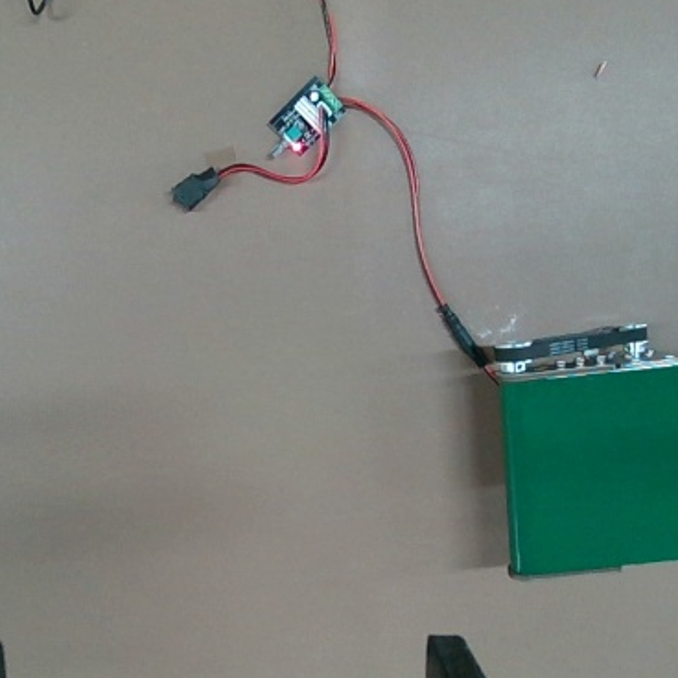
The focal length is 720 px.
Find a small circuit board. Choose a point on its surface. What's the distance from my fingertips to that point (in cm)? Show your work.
Where the fingertips would meet: at (220, 655), depth ≈ 16.4 cm
Small circuit board: at (299, 120), depth ≈ 54.1 cm
Ahead = object depth - fingertip depth = 54.1 - 16.4 = 37.7 cm
Right of the fingertips ≈ 3.6 cm
Down from the fingertips ≈ -26.4 cm
Total distance = √(ahead² + right² + down²) = √(37.7² + 3.6² + (-26.4)²) = 46.2 cm
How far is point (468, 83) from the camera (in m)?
0.543
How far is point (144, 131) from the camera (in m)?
0.554
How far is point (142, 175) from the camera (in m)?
0.560
